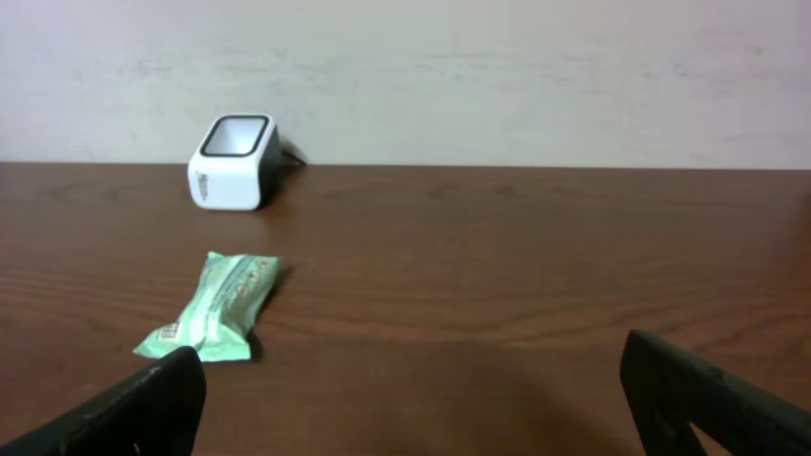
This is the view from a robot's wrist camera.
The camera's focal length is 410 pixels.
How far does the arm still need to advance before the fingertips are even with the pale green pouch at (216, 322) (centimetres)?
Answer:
15.8
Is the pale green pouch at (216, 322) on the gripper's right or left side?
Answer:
left
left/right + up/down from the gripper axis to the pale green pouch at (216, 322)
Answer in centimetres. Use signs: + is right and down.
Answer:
-13.0, 10.8
